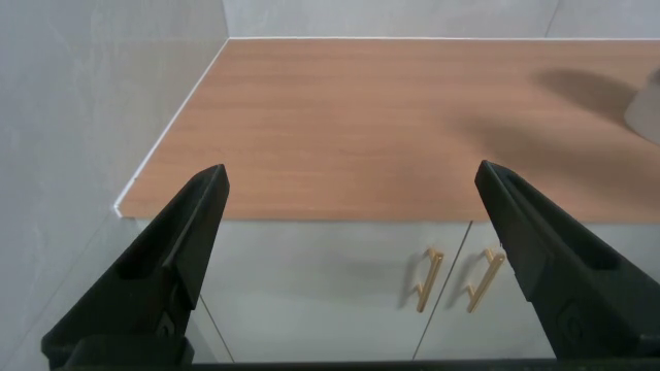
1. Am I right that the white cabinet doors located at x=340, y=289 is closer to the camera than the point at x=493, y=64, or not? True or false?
true
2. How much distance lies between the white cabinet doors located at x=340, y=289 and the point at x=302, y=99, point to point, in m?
about 0.323m
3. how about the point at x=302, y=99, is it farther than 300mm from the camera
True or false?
true
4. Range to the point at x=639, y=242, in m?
about 0.465m
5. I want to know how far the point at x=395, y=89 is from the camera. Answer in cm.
about 61.9cm
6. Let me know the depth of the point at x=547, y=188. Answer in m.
about 0.421m
